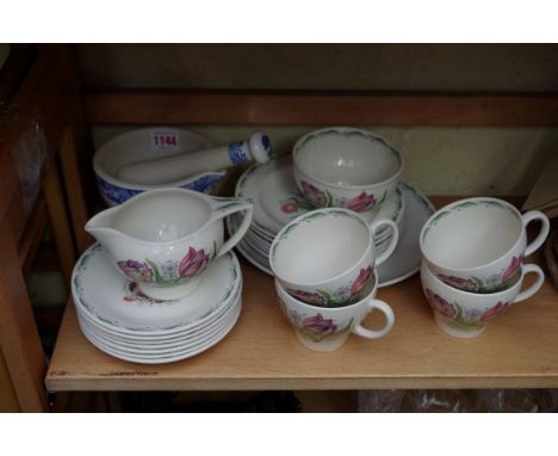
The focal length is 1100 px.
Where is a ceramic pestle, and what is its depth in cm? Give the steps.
Location: (197, 161)
Edges: (119, 178), (270, 146)
Size in pixels = √((270 − 119)² + (178 − 146)²) = 154 px
True size ≈ 16.0 cm
Distance from the camera = focal length × true size / size in pixels = 1100 × 16.0 / 154 = 114.3 cm
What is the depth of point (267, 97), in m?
1.191
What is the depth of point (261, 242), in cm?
114.8
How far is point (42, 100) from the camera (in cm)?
106.8
